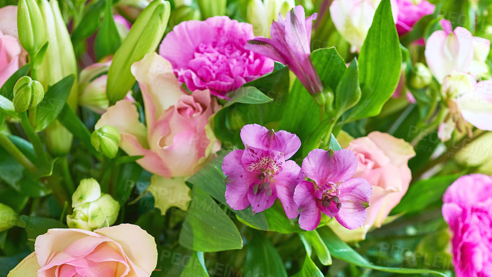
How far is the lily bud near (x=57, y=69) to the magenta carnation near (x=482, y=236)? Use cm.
24.3 cm
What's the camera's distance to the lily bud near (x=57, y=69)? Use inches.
29.2 in
